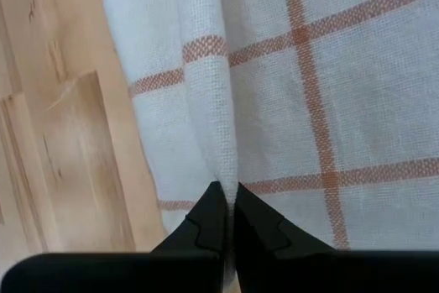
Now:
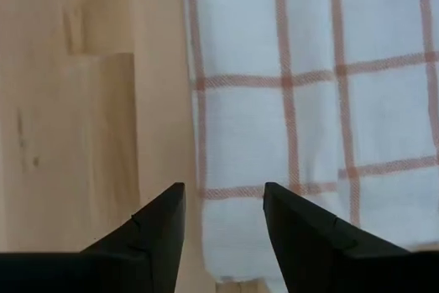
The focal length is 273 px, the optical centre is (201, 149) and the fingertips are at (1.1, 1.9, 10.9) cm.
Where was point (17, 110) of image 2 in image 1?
[42, 134]
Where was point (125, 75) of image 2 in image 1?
[94, 92]
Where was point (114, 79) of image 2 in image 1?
[88, 97]
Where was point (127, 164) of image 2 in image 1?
[111, 173]
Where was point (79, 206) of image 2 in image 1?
[89, 209]
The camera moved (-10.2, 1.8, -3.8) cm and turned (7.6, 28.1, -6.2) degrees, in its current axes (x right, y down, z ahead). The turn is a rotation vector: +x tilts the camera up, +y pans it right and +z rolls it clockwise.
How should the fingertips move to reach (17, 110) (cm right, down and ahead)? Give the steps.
Match in image 1: (42, 134)
Lens distortion: small
Without the rotation = (42, 134) rotated by (-7.6, -28.1, 6.2) degrees = (-236, 135)
Disparity in x = -236 - 17 = -253 px
Pixels from centre = -236 - 201 = -437 px
Depth = (focal length * move right - pixels from centre * move ahead) / disparity = (273 * (-10.2) - (-437) * (-3.8)) / (-253) = (-2784.6 - 1660.6) / (-253) = -4445.2 / (-253) = 17.6 cm
Right of the camera ≈ -12.1 cm
Down from the camera ≈ -2.5 cm
From the fingertips = (right, down, depth) - fingertips = (-12.1, -2.5, 17.6) - (1.1, 1.9, 10.9) = (-13.2, -4.4, 6.7) cm
Between the fingers? no
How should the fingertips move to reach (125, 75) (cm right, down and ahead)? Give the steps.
Match in image 1: (94, 92)
Lens distortion: small
Without the rotation = (94, 92) rotated by (-7.6, -28.1, 6.2) degrees = (-102, 89)
Disparity in x = -102 - 125 = -227 px
Pixels from centre = -102 - 201 = -303 px
Depth = (focal length * move right - pixels from centre * move ahead) / disparity = (273 * (-10.2) - (-303) * (-3.8)) / (-227) = (-2784.6 - 1151.4) / (-227) = -3936 / (-227) = 17.3 cm
Right of the camera = (x - centre x) * depth / focal length = (125 - 201) * 17.3 / 273 = -4.8 cm
Down from the camera = (y - centre y) * depth / focal length = (75 - 149) * 17.3 / 273 = -4.7 cm
From the fingertips = (right, down, depth) - fingertips = (-4.8, -4.7, 17.3) - (1.1, 1.9, 10.9) = (-5.9, -6.6, 6.4) cm
Between the fingers? no
